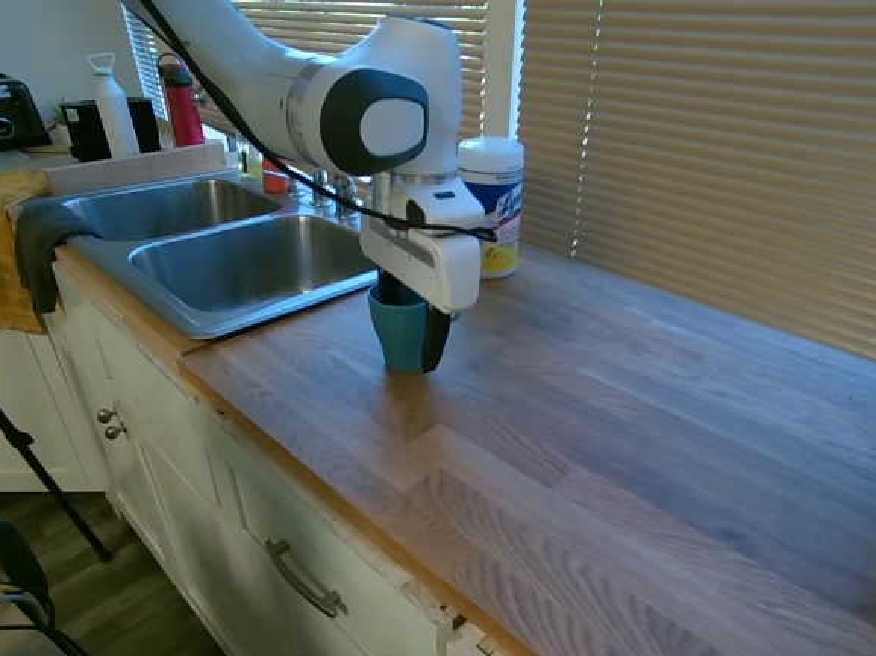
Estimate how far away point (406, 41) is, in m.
0.503
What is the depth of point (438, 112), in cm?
54.1
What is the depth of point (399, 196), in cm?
57.0
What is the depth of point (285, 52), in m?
0.528
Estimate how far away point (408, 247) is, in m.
0.626
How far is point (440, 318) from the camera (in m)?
0.632
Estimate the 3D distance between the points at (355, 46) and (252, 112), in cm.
10.9
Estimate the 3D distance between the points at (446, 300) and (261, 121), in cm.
22.9
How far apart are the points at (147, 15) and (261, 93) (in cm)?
10.0
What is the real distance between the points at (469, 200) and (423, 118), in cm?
9.1
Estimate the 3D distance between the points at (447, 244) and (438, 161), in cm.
8.1
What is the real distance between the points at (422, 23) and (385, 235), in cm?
21.8
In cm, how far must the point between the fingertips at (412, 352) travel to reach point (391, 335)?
4.1
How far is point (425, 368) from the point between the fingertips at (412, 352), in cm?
4.8
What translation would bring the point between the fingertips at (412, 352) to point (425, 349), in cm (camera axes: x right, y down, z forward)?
1.6, -0.2, -5.3
